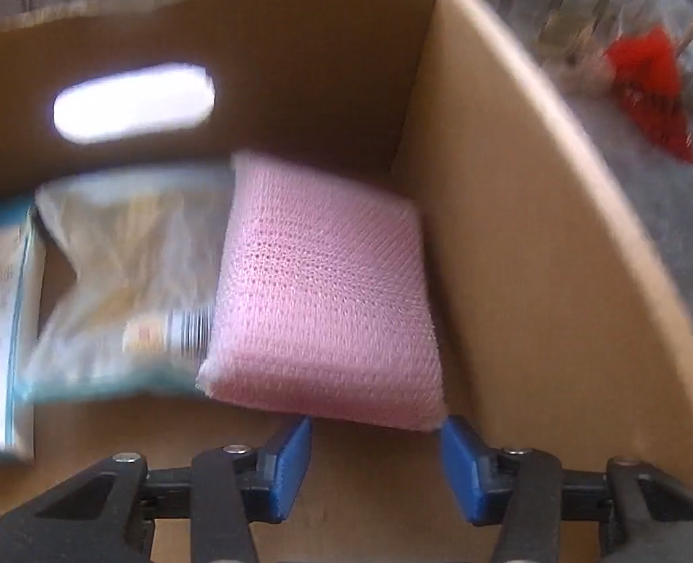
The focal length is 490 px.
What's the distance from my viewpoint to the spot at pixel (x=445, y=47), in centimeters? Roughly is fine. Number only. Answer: 16
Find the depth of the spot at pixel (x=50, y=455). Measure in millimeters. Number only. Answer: 170
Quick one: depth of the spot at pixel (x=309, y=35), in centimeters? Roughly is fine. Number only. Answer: 17
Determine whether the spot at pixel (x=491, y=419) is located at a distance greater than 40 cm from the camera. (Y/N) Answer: N
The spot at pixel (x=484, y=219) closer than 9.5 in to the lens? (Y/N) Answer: Y
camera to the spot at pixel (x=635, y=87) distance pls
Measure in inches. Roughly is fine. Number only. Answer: 39
